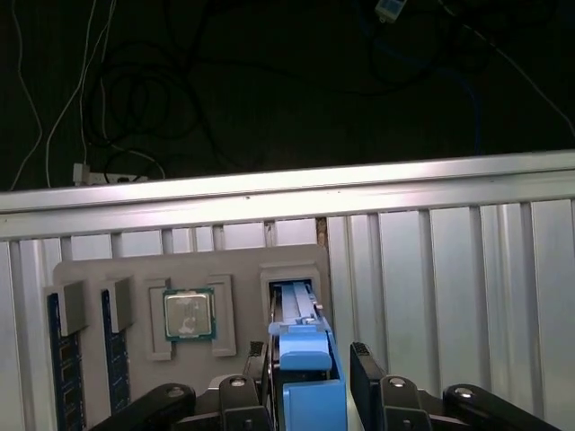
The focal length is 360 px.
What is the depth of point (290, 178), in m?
0.27
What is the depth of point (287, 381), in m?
0.12
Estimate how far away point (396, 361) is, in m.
0.28
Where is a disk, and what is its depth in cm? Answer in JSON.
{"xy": [302, 314], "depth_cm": 16.1}
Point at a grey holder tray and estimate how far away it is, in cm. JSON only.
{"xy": [136, 278], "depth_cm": 26.3}
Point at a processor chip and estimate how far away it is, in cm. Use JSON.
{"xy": [188, 314], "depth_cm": 25.3}
